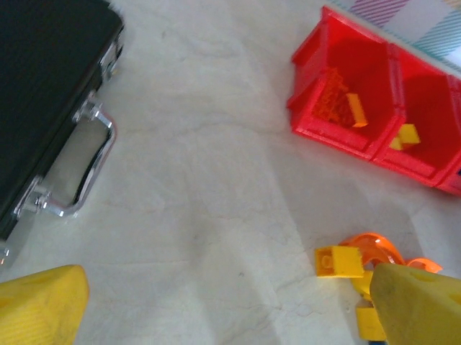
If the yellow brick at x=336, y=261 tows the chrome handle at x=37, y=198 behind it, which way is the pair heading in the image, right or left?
right
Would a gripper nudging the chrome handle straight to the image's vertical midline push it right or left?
right
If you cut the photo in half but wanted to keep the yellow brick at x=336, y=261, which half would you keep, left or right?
right
